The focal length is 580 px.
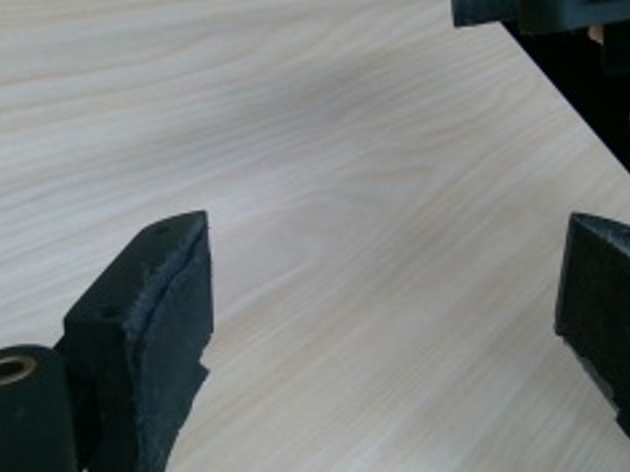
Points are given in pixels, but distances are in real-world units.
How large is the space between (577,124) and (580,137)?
16mm

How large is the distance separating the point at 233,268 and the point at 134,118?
90mm

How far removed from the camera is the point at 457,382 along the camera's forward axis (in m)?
0.297

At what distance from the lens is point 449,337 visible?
1.014ft

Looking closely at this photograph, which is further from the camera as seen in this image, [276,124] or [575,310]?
[276,124]

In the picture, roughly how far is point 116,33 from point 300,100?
10.8cm

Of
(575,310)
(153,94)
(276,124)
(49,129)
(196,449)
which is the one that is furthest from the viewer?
(276,124)

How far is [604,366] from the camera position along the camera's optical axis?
0.086 m

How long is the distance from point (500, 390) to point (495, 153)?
18.0 centimetres

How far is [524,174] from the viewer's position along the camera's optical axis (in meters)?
0.415

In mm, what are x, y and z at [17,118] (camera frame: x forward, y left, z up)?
(257, 132, 52)

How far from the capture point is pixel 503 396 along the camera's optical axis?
30.7 cm

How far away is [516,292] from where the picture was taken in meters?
0.350

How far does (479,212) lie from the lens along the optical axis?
372 millimetres

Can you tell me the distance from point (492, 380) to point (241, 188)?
16.7 cm

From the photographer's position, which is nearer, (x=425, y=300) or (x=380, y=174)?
(x=425, y=300)

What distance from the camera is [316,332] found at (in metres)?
0.274

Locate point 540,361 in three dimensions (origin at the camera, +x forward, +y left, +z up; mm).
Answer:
(331, -130, -72)

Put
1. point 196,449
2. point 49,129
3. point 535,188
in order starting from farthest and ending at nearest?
point 535,188
point 49,129
point 196,449

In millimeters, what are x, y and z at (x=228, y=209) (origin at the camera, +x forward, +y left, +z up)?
(285, 42, 13)

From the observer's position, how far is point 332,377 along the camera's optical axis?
0.876 feet

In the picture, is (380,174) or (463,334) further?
(380,174)

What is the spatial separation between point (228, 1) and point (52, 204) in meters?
0.183
